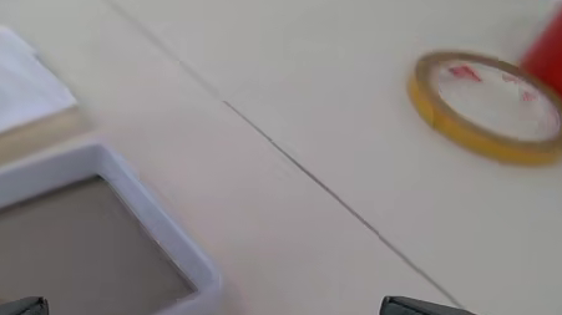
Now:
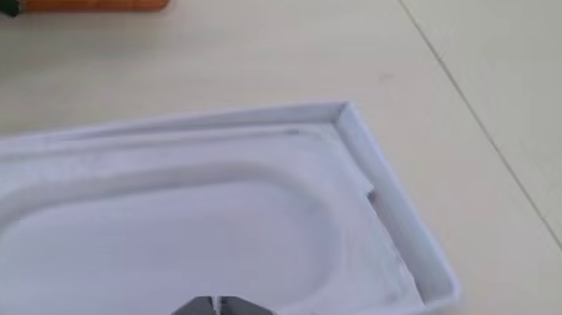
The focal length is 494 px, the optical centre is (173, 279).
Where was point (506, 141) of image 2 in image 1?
[204, 66]
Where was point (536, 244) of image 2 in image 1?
[237, 125]
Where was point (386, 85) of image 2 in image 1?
[100, 52]
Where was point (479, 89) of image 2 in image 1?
[178, 38]
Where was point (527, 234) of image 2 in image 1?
[229, 121]
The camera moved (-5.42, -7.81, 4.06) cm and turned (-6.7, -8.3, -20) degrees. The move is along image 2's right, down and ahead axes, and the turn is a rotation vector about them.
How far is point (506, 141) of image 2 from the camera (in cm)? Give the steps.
Match in image 1: (204, 66)
Lens distortion: too large to triangulate
Depth ≈ 24.6 cm
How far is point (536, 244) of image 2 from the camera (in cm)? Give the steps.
Match in image 1: (237, 125)
Lens distortion: too large to triangulate
Depth ≈ 21.7 cm
